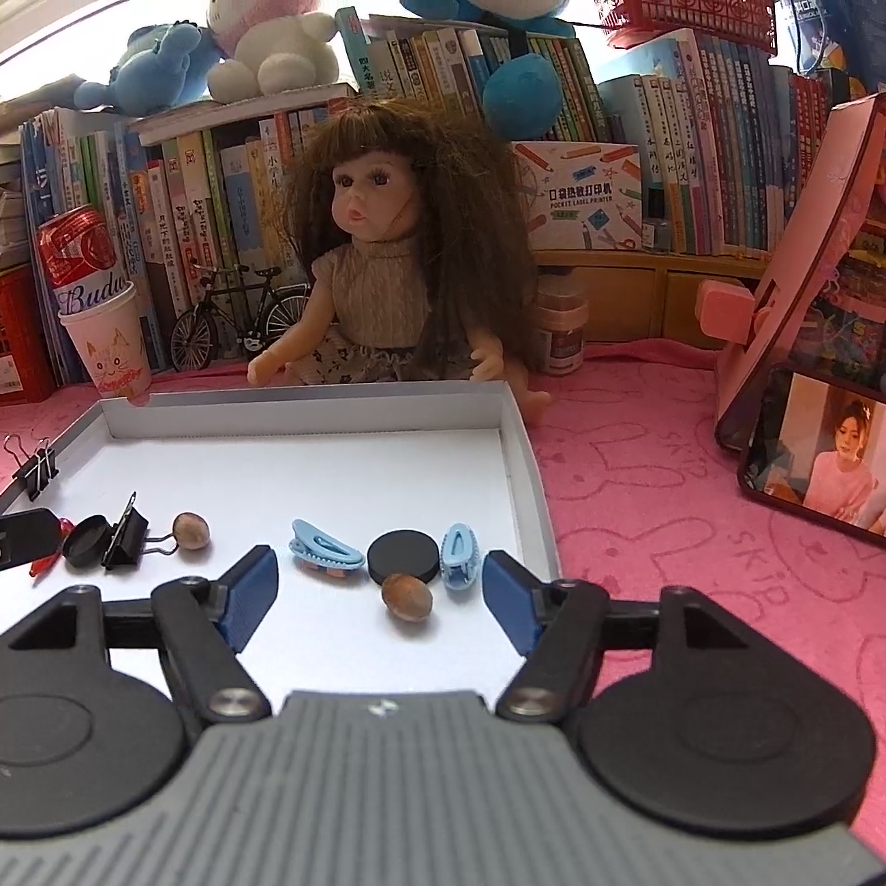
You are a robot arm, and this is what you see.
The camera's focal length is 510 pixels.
**How far should the jaws open to grab the hazelnut?**
0.8 inches

**How far off is the hazelnut from whoever took this picture?**
7.7 inches

